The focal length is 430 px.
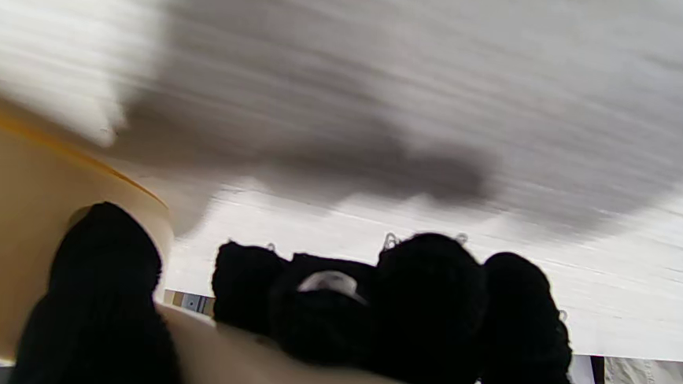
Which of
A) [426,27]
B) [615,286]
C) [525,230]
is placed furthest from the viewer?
[615,286]

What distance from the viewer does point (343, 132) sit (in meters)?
0.084

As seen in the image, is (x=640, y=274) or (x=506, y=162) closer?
(x=506, y=162)

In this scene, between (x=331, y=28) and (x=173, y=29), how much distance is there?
2.3cm

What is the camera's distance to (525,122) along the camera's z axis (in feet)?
0.230

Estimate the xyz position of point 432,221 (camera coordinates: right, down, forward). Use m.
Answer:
(0.026, 0.009, 0.122)

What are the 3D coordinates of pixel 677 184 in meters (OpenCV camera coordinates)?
(0.064, -0.001, 0.080)

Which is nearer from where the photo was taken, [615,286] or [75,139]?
[75,139]

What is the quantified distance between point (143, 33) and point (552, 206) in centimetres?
8.9

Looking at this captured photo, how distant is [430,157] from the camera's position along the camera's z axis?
8.7 centimetres

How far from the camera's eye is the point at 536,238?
12.2 centimetres

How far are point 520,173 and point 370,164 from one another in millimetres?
31

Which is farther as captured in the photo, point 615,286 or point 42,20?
point 615,286

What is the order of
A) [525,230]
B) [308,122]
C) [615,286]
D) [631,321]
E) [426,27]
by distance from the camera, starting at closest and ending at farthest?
[426,27]
[308,122]
[525,230]
[615,286]
[631,321]

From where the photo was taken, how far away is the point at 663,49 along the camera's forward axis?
0.051 m

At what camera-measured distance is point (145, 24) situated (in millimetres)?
65

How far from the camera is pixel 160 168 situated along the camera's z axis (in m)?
0.113

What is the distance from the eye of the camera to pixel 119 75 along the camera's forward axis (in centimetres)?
7.8

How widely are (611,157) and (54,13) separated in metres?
0.092

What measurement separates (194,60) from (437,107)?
0.128ft

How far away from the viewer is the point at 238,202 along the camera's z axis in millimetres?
132

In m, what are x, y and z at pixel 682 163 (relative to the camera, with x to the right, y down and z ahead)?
(0.060, -0.005, 0.073)

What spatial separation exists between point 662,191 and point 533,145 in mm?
32
